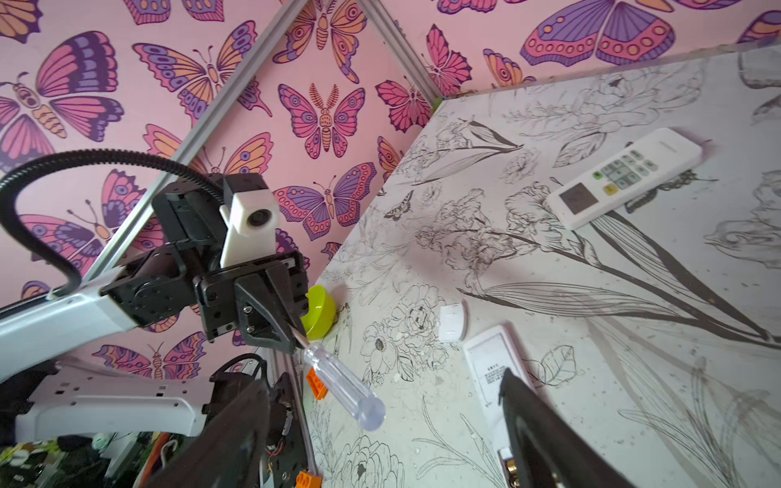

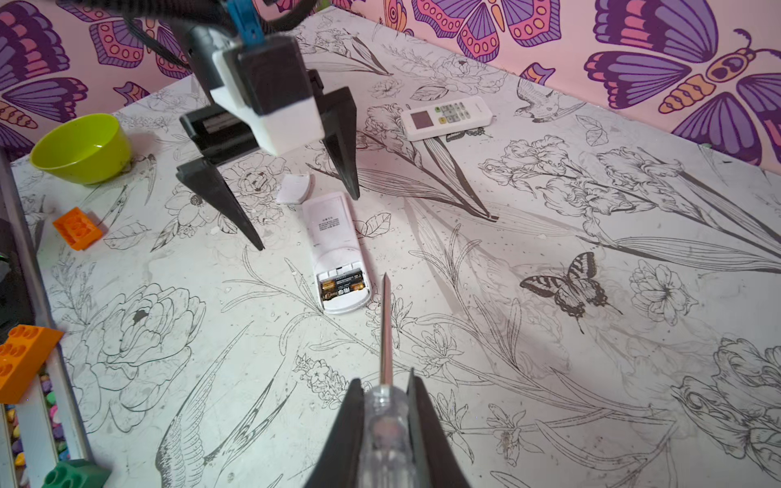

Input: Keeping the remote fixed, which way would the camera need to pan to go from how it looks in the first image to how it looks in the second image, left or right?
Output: right
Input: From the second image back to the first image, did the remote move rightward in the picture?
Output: yes
